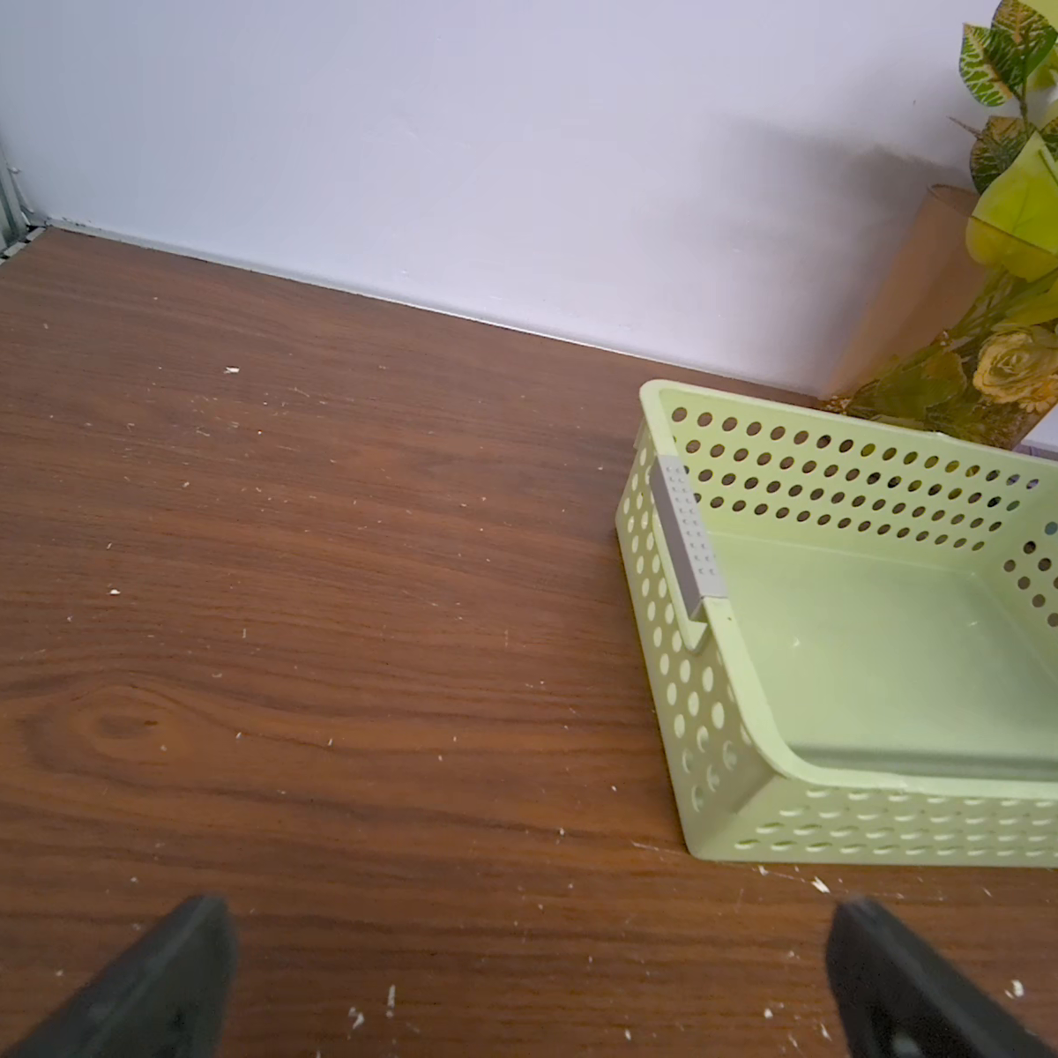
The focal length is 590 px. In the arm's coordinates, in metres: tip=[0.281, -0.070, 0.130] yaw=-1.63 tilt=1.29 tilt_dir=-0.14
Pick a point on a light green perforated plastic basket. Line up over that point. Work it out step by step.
Light green perforated plastic basket: at (917, 699)
Going straight down, the gripper lands at: (434, 1055)
Error right in the image ≈ 0.241 m
Error up in the image ≈ 0.149 m
Image right, in the arm's axes = (cos(yaw), sin(yaw)) = (cos(-1.63), sin(-1.63)) = (-0.059, -0.998)
Image up, in the arm's axes = (-sin(yaw), cos(yaw)) = (0.998, -0.059)
Move = error right * image right + error up * image up = 0.241 * (-0.059, -0.998) + 0.149 * (0.998, -0.059) = (0.134, -0.249) m
Target = tip + move = (0.281, -0.070) + (0.134, -0.249) = (0.415, -0.319) m
Distance to move = sqrt(0.134^2 + (-0.249)^2) = 0.283 m
Lined up before moving (within 0.02 m)? 0.283 >= 0.02, so no
